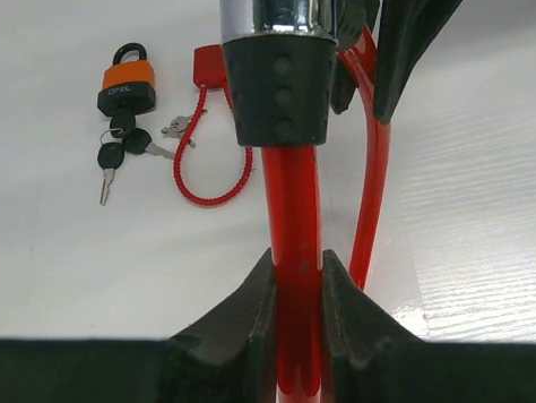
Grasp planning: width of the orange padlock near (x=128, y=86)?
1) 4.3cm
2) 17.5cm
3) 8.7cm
1
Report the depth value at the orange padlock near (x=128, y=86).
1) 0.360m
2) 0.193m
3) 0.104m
1
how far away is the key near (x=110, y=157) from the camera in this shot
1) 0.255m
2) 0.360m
2
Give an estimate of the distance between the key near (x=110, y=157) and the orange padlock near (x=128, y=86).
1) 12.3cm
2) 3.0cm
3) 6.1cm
3
